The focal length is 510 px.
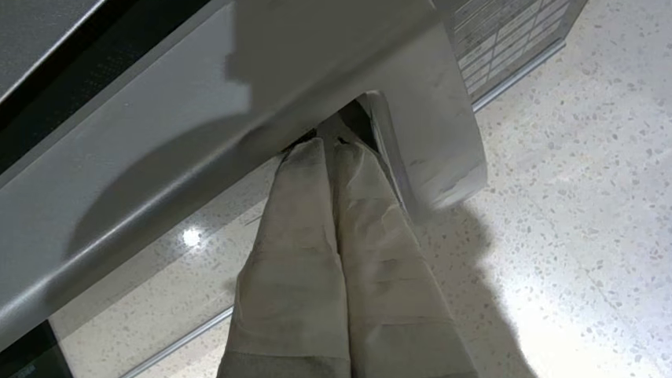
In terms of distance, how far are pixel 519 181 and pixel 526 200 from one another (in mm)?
13

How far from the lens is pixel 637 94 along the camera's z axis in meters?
0.354

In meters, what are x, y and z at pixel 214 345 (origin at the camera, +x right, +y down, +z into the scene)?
(-0.098, 0.124, 0.396)

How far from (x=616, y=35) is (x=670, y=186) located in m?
0.105

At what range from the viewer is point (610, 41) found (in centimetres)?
36.1

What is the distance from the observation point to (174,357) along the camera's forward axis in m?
0.404

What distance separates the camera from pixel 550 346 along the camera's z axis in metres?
0.351

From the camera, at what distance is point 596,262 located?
1.149ft

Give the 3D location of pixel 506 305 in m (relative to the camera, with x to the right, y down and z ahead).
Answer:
(0.114, 0.079, 0.359)

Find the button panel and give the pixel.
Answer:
(512, 3)

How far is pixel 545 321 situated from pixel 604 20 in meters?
0.206

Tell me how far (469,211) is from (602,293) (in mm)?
96

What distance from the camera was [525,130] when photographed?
0.366m

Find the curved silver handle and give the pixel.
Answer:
(403, 97)

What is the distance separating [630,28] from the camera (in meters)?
0.359

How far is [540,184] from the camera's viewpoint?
14.22 inches
